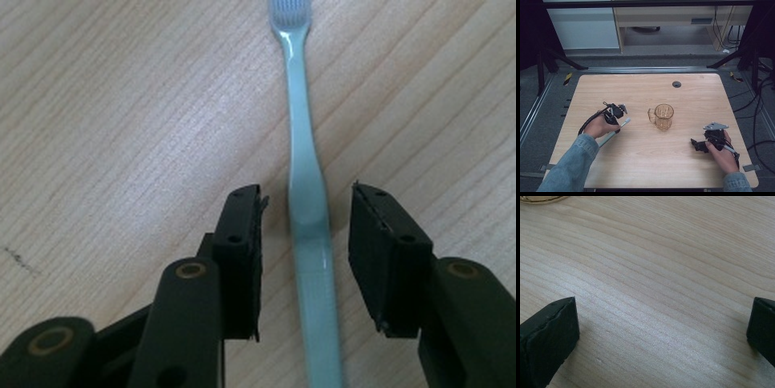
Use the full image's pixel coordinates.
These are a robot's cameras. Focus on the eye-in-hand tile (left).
Q1. how far away is the pale green toothbrush seen at (308, 201) from the camera in this shot
Use mm. Digits only.
A1. 112

Q2. Range to the surface at (475, 143) (mm)? Digits only.
A2. 107

Q3. Give the depth of the surface at (199, 63) relative to the camera. Use mm. Digits only.
A3. 111

